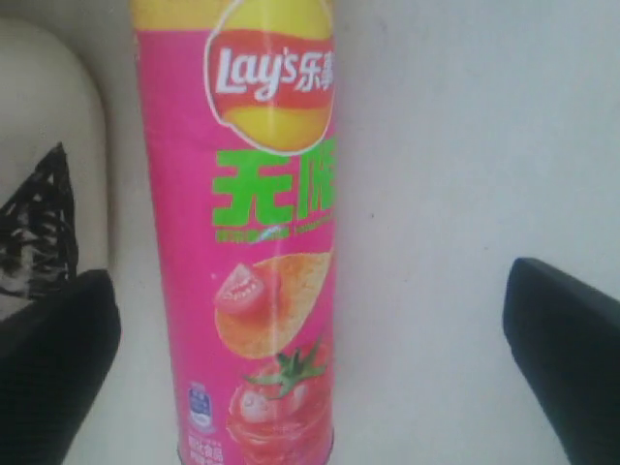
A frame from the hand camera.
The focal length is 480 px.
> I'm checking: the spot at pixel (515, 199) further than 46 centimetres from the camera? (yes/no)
no
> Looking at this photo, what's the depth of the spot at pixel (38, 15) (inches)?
Roughly 9.6 inches.
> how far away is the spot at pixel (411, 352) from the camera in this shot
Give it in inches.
8.9 inches.
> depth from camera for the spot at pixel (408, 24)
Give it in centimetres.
It's roughly 19.0 centimetres from the lens.
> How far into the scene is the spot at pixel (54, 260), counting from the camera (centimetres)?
Approximately 20.4 centimetres.
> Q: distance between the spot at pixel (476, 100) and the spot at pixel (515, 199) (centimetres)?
4.3 centimetres
